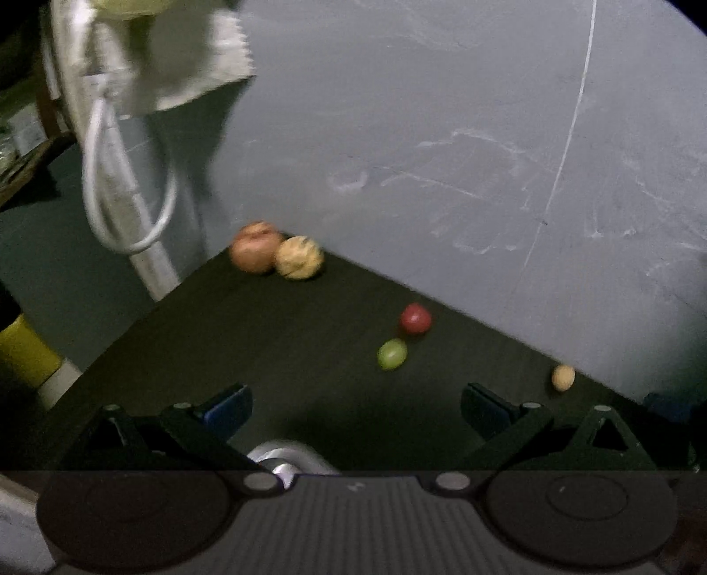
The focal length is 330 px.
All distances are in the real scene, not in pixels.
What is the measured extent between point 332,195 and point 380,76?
15.8cm

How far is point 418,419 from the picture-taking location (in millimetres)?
282

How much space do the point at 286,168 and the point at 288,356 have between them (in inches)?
9.02

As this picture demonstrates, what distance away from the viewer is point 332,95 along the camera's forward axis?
27.4 centimetres

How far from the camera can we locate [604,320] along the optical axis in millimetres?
257

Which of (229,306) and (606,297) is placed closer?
(606,297)

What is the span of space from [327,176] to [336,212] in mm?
47

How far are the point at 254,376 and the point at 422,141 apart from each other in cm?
27.3

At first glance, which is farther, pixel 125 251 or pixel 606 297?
pixel 125 251

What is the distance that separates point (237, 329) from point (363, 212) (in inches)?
7.56

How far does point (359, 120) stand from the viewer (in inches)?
11.05

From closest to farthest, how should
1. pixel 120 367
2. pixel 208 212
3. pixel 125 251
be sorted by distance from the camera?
pixel 120 367, pixel 125 251, pixel 208 212

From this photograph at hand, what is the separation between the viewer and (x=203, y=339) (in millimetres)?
338

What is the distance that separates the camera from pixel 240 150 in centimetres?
40.2

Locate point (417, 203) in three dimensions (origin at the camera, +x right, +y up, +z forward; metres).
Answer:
(0.059, 0.101, 0.311)

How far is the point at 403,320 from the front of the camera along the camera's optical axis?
33.1cm

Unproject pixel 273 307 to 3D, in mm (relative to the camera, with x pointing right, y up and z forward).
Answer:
(-96, -2, 369)

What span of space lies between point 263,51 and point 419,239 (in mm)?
277

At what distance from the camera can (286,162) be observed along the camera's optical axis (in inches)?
14.70

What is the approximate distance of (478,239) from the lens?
0.970 ft

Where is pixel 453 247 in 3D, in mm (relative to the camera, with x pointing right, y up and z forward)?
(97, 58, 321)

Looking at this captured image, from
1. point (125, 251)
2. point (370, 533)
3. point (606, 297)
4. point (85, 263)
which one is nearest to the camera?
point (370, 533)

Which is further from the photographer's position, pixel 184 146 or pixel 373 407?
pixel 184 146
